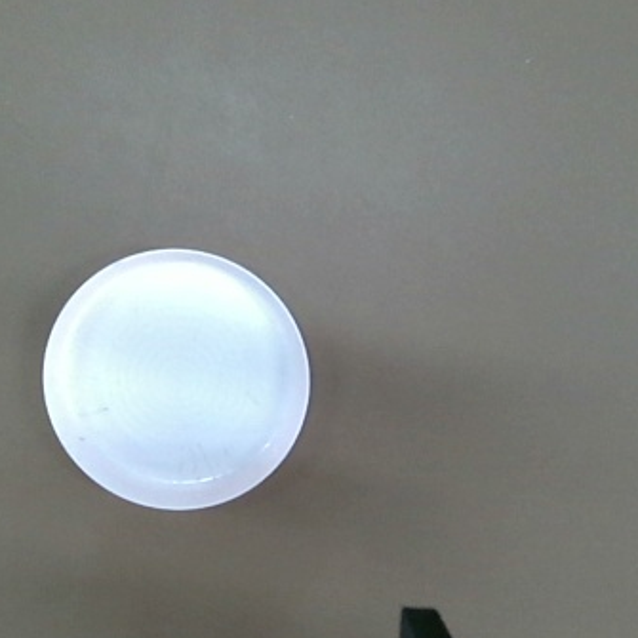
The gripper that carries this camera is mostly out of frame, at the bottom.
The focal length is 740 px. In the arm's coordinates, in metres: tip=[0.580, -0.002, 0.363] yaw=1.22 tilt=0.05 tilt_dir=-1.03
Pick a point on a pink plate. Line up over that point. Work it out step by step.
Pink plate: pixel (174, 379)
Where the gripper would land: (234, 362)
Gap right in the image: about -0.043 m
Gap up in the image: about -0.013 m
Image right, in the arm's axes = (cos(yaw), sin(yaw)) = (cos(1.22), sin(1.22)) = (0.344, 0.939)
Image up, in the arm's axes = (-sin(yaw), cos(yaw)) = (-0.939, 0.344)
Move = gap right * image right + gap up * image up = -0.043 * (0.344, 0.939) + (-0.013) * (-0.939, 0.344) = (-0.003, -0.045) m
Goal = tip + move = (0.580, -0.002) + (-0.003, -0.045) = (0.577, -0.047) m
Distance to move = sqrt((-0.003)^2 + (-0.045)^2) = 0.045 m
Lined up to begin with (within 0.02 m)? 0.045 >= 0.02, so no
